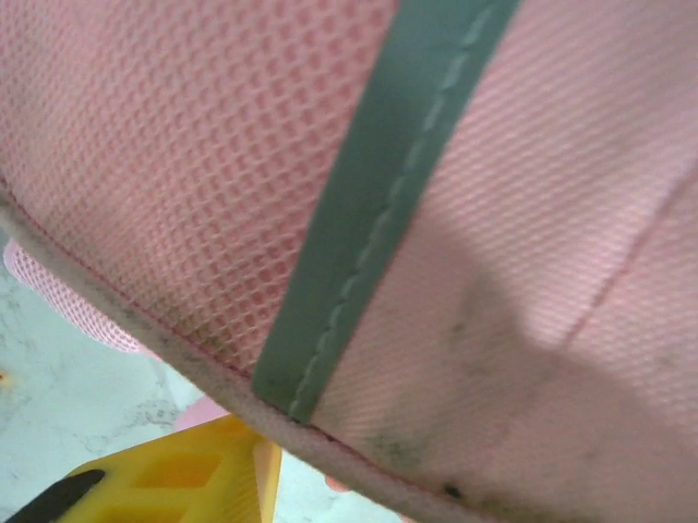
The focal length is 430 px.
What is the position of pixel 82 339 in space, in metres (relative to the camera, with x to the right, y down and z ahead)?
(-0.172, 0.048, 0.274)

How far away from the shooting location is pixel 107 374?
0.26 meters

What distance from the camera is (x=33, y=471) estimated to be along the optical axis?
0.30 meters

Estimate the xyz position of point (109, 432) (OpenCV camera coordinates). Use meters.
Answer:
(-0.148, 0.103, 0.263)

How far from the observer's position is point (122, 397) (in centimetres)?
25.7

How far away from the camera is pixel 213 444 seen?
0.07m

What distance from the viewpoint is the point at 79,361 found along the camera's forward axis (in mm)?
276

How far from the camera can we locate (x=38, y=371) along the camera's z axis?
11.70 inches

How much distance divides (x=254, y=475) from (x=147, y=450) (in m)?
0.02

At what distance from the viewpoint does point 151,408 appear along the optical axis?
0.807ft

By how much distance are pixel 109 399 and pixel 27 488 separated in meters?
0.12

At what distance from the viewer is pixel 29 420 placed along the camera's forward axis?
11.90 inches

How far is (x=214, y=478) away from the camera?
6.3 centimetres

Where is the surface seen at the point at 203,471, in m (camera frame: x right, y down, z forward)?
(-0.024, 0.034, 0.070)
